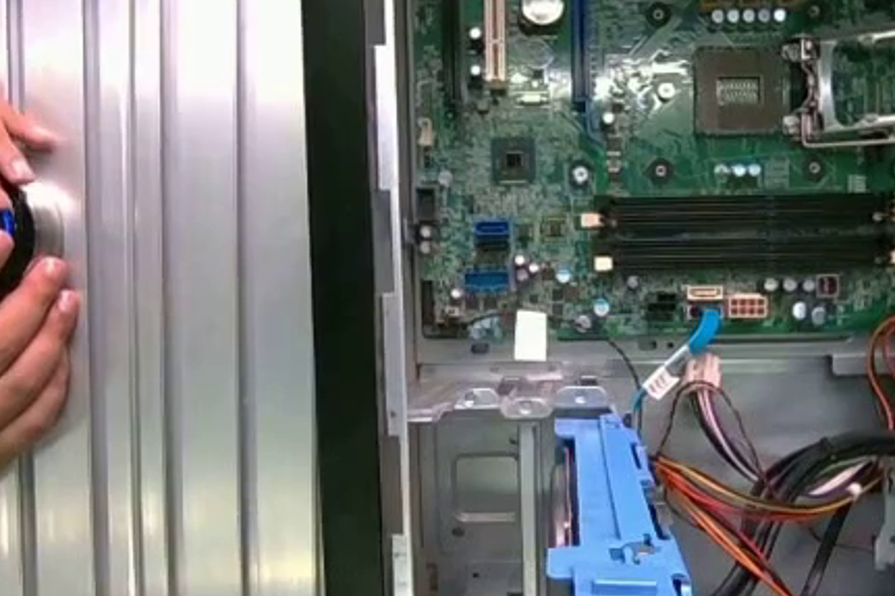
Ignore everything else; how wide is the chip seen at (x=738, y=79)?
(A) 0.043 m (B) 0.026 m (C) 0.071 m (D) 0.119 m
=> (A)
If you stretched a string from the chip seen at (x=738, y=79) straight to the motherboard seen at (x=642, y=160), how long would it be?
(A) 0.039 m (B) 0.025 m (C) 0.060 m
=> (C)
